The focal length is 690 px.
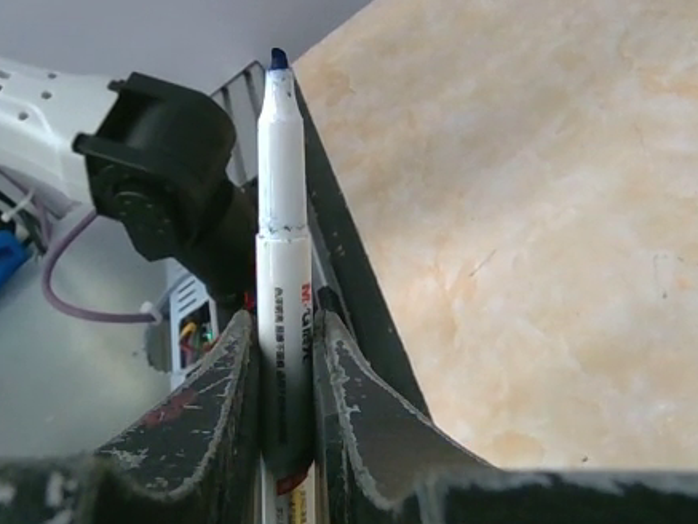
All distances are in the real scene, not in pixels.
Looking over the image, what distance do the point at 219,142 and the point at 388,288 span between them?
0.13 m

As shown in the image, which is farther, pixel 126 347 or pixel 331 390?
pixel 126 347

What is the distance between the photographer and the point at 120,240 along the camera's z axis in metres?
0.64

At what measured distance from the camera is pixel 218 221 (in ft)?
1.39

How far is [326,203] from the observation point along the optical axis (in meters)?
0.50

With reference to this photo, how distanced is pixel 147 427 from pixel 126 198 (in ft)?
1.03

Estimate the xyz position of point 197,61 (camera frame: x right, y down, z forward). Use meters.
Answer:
(-0.157, -0.207, 0.698)

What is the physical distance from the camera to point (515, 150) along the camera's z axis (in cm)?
41.4

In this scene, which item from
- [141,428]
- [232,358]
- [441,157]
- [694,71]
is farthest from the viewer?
[441,157]

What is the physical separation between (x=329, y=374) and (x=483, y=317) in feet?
0.86

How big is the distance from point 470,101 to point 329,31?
0.29 meters

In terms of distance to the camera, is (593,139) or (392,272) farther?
(392,272)

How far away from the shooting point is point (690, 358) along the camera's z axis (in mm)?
286

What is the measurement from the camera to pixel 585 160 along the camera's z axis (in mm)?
379

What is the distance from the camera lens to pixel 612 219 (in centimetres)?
34.6

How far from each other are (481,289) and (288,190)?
0.853ft

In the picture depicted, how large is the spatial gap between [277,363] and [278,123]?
42 millimetres

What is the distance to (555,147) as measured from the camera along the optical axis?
398mm

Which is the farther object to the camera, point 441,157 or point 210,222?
point 441,157

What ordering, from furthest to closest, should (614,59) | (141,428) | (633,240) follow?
(614,59), (633,240), (141,428)

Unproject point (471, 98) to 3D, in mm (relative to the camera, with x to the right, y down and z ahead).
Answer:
(83, -111, 469)

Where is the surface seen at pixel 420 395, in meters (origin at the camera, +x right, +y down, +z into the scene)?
(0.036, 0.067, 0.353)

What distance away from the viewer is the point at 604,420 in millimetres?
291
